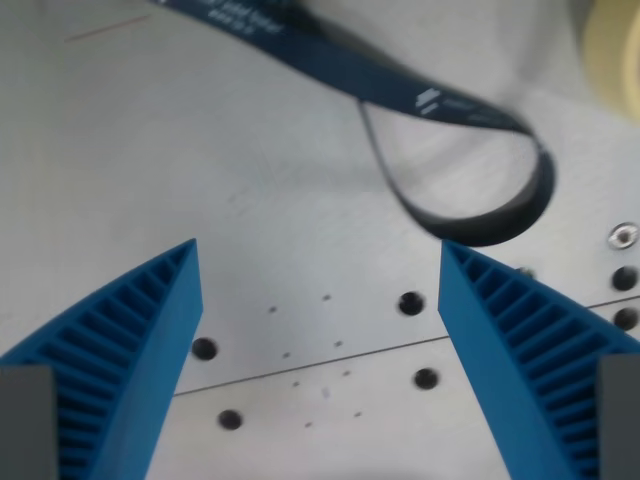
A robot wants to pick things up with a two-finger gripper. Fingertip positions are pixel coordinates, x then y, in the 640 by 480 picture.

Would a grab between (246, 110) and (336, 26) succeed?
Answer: No

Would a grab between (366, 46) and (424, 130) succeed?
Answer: No

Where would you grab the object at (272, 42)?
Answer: [[387, 128], [421, 56]]

